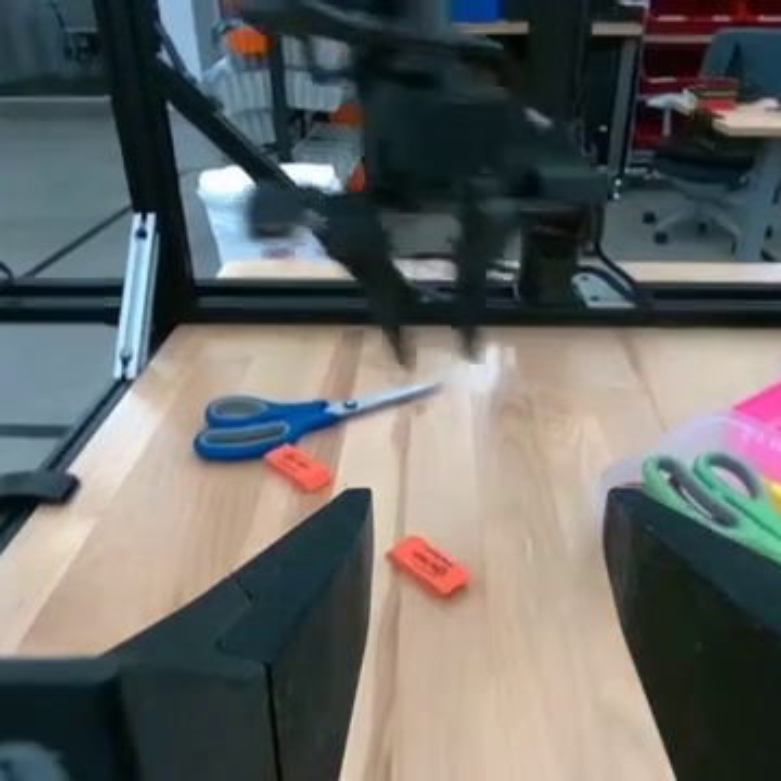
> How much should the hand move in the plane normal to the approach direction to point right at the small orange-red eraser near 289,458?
9.9cm to the left; 15.1cm down
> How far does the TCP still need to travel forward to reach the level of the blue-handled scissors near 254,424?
36.6cm
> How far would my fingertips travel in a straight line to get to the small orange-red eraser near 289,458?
37.8cm
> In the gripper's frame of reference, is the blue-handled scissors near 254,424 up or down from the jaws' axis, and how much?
14.0cm down
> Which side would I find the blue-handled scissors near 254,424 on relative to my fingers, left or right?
left
